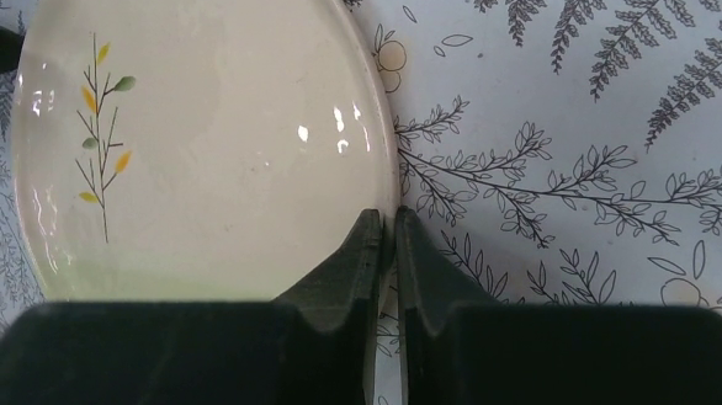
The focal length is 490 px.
Depth of the plate at (x=203, y=140) from the viewer?
Answer:
Around 18.3 centimetres.
What lateral correction lines the TCP up with the plate at (x=203, y=140)?
Answer:
Roughly 7.1 centimetres to the left for the plate at (x=203, y=140).
